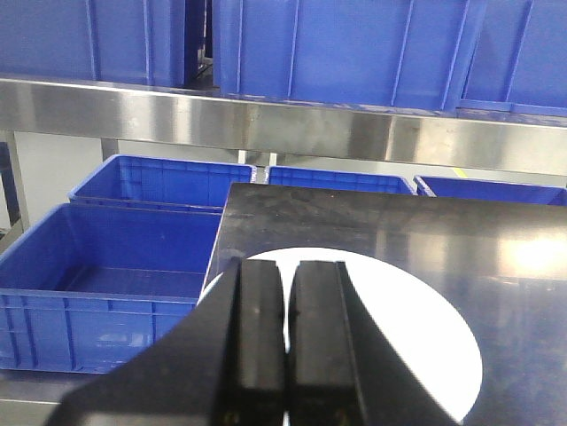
Q: Say how much deeper the spot at pixel (81, 195) sits than the spot at pixel (176, 333). Report lengths in centimetres.
A: Approx. 98.1 centimetres.
Q: Say how much deeper the spot at pixel (49, 214) sits than the spot at pixel (401, 82). Report lengths in centimetres.
A: Approx. 39.9 centimetres.
Q: How much distance separates the camera from the spot at pixel (128, 51) (centimetres)?
A: Approx. 52.5 centimetres.
Q: How far does the camera sit from the spot at pixel (331, 20) (centimetres)?
A: Approx. 52.6 centimetres.
Q: Give the depth of the spot at pixel (193, 95) relative to the camera. Report lengths in centimetres.
A: Approx. 50.0 centimetres.
Q: Find the distance between the spot at pixel (128, 51) and the spot at pixel (401, 82). Report lengths in centimetres.
A: Approx. 33.3 centimetres.
